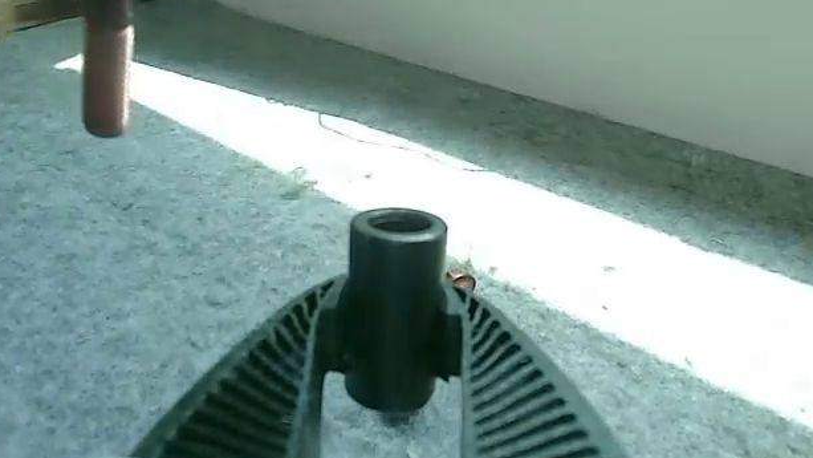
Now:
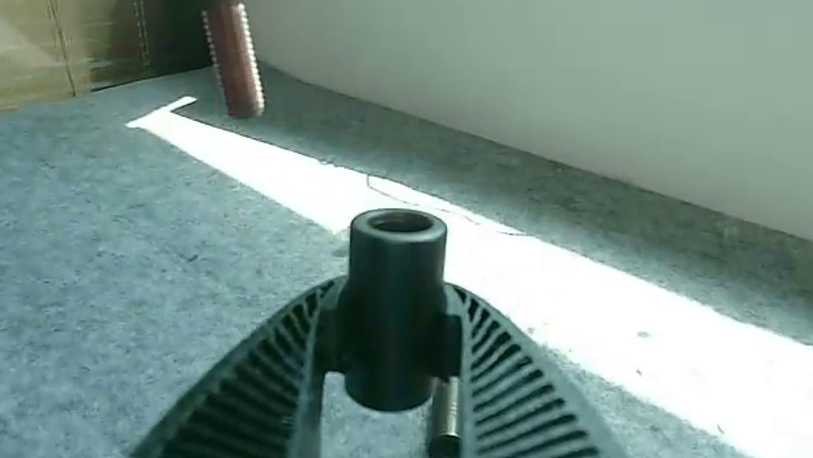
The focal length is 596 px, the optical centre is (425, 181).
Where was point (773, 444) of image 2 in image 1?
[743, 375]
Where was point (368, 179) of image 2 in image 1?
[320, 118]
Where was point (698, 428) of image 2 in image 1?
[665, 361]
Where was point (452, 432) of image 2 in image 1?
hidden
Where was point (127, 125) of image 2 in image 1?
[56, 66]
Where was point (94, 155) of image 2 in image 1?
[18, 100]
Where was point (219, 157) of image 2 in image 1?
[157, 98]
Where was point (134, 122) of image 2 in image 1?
[64, 63]
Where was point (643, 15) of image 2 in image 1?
out of view
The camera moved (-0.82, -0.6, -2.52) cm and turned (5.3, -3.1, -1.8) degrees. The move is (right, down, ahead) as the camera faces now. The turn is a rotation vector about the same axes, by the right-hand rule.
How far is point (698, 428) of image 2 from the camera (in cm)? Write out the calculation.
In image 1: (665, 361)
Lens distortion: small
Without the rotation = (665, 361) rotated by (-5.3, 3.1, 1.8) degrees = (705, 437)
Parallax in y = 437 - 428 = 9 px, too small to triangulate
Depth by eye ~ 28.0 cm
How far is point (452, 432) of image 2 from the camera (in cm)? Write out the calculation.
In image 1: hidden, so can't triangulate
Depth by eye ~ 25.5 cm
